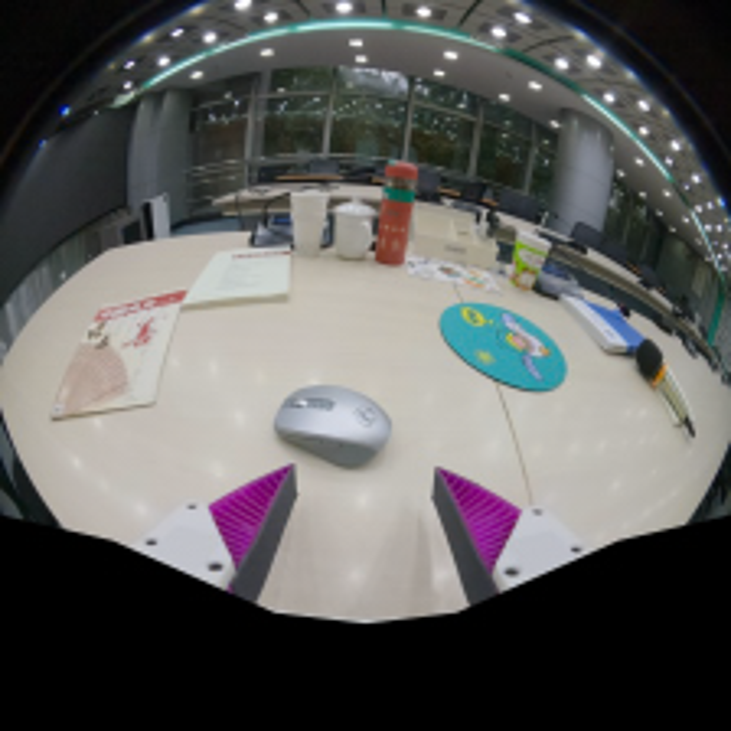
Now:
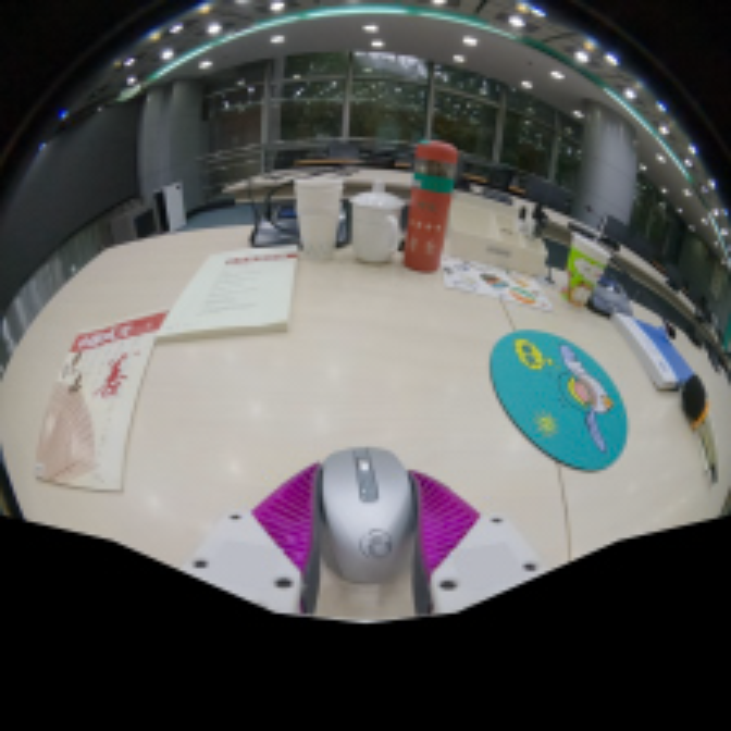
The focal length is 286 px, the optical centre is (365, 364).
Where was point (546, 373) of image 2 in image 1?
[487, 328]
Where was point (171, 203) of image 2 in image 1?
[158, 215]
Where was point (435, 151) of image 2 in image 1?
[400, 170]
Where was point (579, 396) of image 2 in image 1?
[516, 344]
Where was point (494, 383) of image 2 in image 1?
[442, 331]
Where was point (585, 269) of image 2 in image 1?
[528, 257]
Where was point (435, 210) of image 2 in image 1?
[400, 216]
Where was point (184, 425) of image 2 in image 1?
[212, 356]
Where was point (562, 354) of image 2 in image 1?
[503, 318]
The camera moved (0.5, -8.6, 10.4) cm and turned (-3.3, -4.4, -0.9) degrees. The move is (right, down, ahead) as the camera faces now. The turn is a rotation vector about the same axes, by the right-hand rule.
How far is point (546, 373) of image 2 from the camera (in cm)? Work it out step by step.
Same point in image 1: (487, 328)
Lens distortion: too large to triangulate
Depth by eye ~ 29.2 cm
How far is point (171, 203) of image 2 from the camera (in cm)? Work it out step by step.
Same point in image 1: (158, 215)
Lens distortion: too large to triangulate
Depth by eye ~ 279.0 cm
